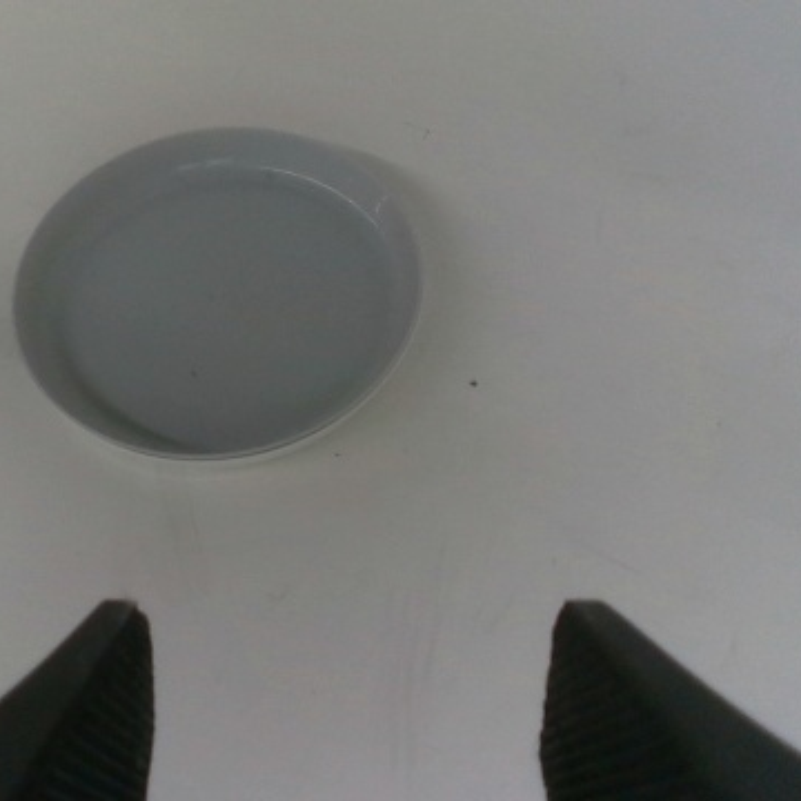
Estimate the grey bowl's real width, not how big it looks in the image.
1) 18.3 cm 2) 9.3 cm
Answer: 1
